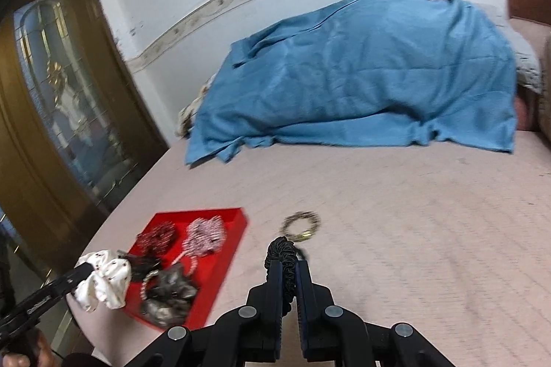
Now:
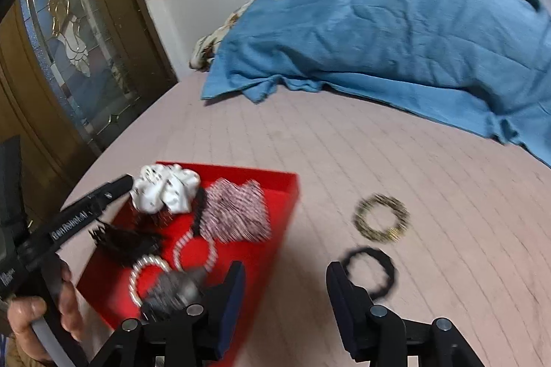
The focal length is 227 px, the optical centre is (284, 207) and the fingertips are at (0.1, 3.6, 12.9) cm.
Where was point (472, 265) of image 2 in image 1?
[374, 246]
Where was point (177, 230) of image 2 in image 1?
[172, 254]
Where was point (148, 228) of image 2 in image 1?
[153, 254]
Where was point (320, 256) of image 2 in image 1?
[258, 256]
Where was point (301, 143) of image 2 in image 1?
[253, 187]
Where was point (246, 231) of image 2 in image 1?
[211, 246]
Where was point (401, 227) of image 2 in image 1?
[313, 229]
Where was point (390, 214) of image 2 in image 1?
[306, 222]
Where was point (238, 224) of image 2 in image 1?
[205, 242]
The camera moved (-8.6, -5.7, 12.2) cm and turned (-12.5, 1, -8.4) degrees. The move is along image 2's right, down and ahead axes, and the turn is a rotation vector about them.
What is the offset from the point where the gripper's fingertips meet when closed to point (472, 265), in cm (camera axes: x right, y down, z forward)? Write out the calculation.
Match in image 1: (374, 246)
Lens distortion: too large to triangulate
Depth ≈ 17.3 cm
Right of the camera ≈ 19.8 cm
Down from the camera ≈ 6.2 cm
Offset = (right, down, depth) - fingertips = (19.8, 6.2, 17.3) - (0.1, 3.6, 12.9) = (19.7, 2.6, 4.4) cm
Would the fingertips close on that exact spot? no
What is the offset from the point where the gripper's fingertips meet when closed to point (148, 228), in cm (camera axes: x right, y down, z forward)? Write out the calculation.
Match in image 1: (153, 254)
Lens distortion: too large to triangulate
Depth ≈ 25.8 cm
Right of the camera ≈ -17.8 cm
Down from the camera ≈ 2.8 cm
Offset = (right, down, depth) - fingertips = (-17.8, 2.8, 25.8) - (0.1, 3.6, 12.9) = (-17.9, -0.8, 12.9) cm
Would the fingertips close on that exact spot? no
